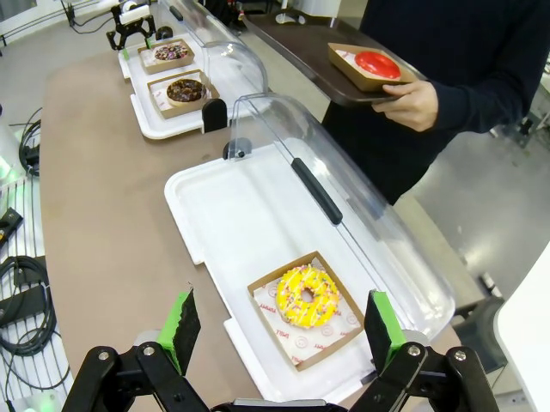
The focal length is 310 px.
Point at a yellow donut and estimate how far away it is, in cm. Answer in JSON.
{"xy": [302, 313], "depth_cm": 42.6}
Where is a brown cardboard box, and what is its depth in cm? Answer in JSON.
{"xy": [365, 83], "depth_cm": 39.9}
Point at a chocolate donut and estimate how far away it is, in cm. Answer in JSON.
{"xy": [186, 90], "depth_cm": 67.0}
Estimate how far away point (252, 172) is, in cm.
58.4
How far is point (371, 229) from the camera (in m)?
0.37
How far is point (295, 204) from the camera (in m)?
0.56
